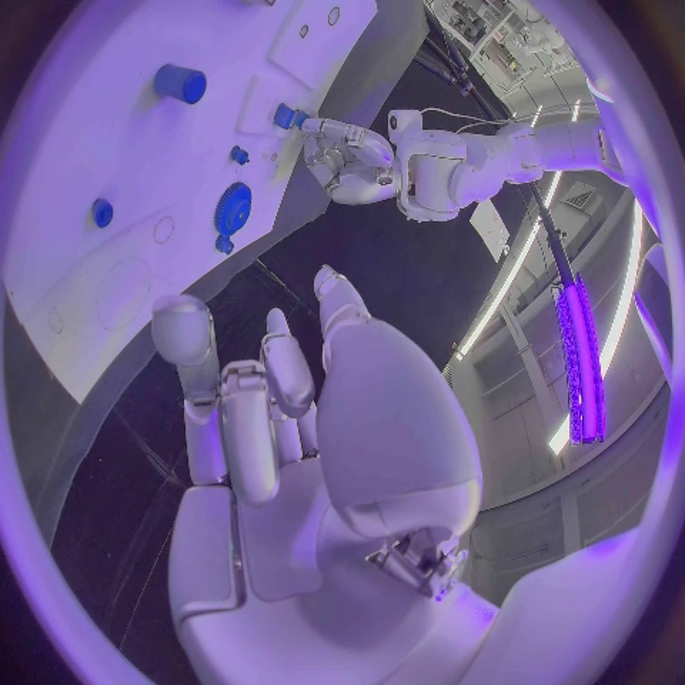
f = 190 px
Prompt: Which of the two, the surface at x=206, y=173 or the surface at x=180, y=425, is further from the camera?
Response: The surface at x=180, y=425

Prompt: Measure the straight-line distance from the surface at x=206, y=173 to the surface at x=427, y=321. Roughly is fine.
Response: Roughly 111 cm

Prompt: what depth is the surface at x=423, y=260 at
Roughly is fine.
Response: Roughly 96 cm

